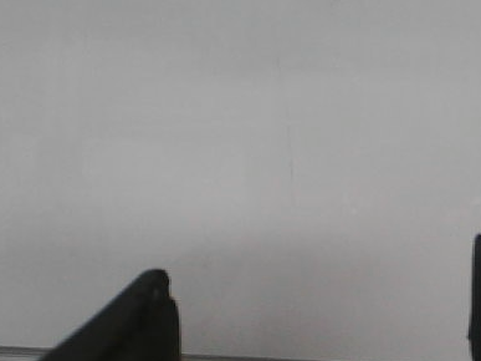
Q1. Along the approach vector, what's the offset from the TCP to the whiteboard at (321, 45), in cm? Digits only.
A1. 19.1

